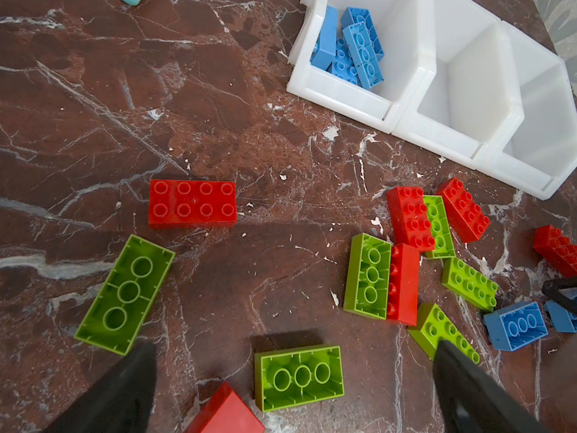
**Question:** In the picture, would the containers at column 341, row 103 be moved right or left to get to the legos at column 193, row 201?
[a] right [b] left
**Answer:** b

**Question:** In the camera image, is the legos at column 193, row 201 up or down from the containers at column 341, row 103?
[a] up [b] down
**Answer:** b

